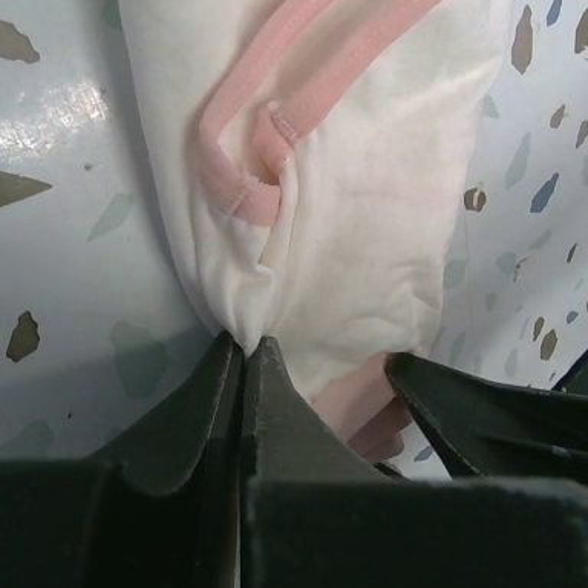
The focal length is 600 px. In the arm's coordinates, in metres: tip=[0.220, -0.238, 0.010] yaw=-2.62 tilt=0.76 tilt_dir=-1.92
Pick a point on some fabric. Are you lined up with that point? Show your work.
Fabric: pixel (316, 20)
Going straight down, the gripper lands at: (234, 336)
Offset right in the picture ≈ 0.016 m
Offset up in the picture ≈ 0.075 m
Picture right, in the arm's axes = (cos(yaw), sin(yaw)) = (cos(-2.62), sin(-2.62)) = (-0.867, -0.498)
Picture up, in the arm's axes = (-sin(yaw), cos(yaw)) = (0.498, -0.867)
Move = offset right · picture right + offset up · picture up = 0.016 · (-0.867, -0.498) + 0.075 · (0.498, -0.867) = (0.023, -0.073) m
Target = tip + move = (0.220, -0.238) + (0.023, -0.073) = (0.243, -0.311) m
Length of the move = √(0.023² + (-0.073)²) = 0.077 m
Lined up (within 0.02 m)? 0.077 ≥ 0.02, so no
